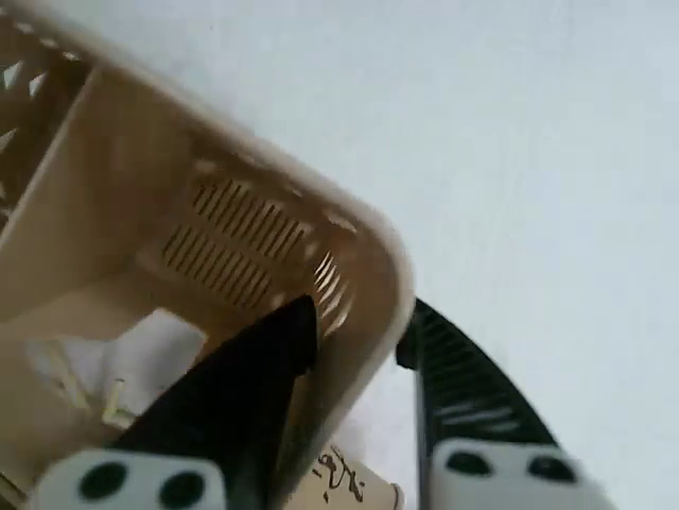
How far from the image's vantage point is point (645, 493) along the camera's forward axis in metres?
0.27

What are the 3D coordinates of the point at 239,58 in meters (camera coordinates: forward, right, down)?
(0.255, -0.059, -0.104)

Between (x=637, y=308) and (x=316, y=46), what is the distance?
0.765 feet

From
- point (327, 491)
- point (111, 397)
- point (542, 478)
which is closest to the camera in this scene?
point (542, 478)

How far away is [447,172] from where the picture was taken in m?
0.27

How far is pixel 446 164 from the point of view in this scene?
0.27 metres

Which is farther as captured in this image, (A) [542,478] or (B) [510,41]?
(B) [510,41]

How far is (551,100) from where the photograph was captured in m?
0.27

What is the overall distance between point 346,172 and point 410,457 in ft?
0.52

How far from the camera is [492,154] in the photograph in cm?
27.0

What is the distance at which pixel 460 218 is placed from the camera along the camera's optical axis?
0.873 feet

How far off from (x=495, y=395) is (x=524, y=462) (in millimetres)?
19

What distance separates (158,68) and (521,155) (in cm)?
20.2

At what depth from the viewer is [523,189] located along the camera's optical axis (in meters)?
0.27

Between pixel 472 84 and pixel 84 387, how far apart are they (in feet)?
0.85

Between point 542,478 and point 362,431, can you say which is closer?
point 542,478

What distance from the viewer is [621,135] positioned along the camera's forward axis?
0.911ft

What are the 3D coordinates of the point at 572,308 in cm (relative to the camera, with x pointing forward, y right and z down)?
(27.2, 12.6, 3.0)

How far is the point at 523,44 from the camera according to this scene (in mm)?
273

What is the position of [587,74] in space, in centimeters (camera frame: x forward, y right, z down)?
(27.6, 13.7, -10.4)

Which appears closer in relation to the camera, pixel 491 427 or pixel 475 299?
pixel 491 427

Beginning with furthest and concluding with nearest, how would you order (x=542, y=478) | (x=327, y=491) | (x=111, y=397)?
(x=111, y=397)
(x=327, y=491)
(x=542, y=478)
